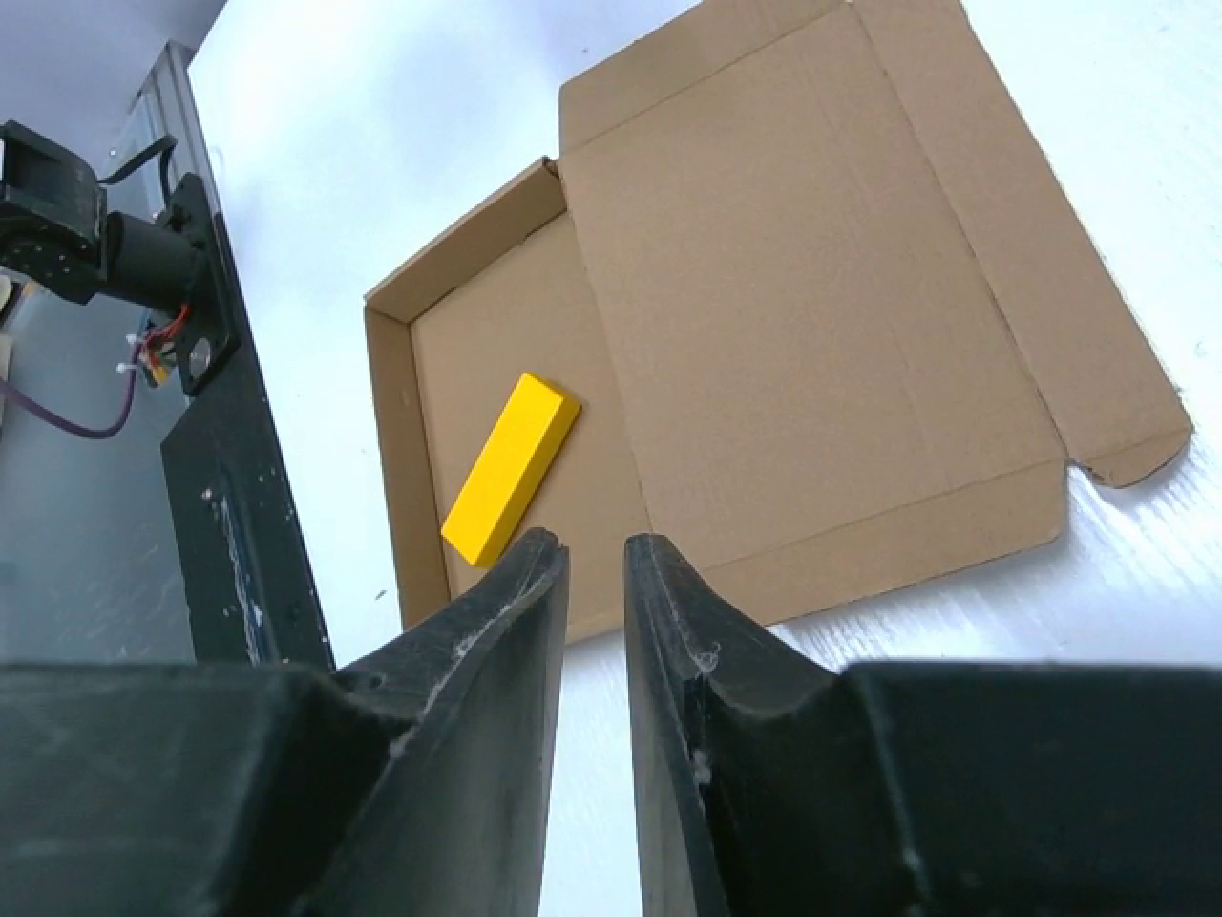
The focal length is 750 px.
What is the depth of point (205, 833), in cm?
2.9
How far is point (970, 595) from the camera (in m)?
0.230
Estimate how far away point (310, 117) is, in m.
0.528
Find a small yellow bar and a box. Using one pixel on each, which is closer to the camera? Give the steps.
Small yellow bar: pixel (520, 449), depth ≈ 33.2 cm
Box: pixel (816, 287), depth ≈ 26.8 cm
Depths: 26.8 < 33.2
Answer: box
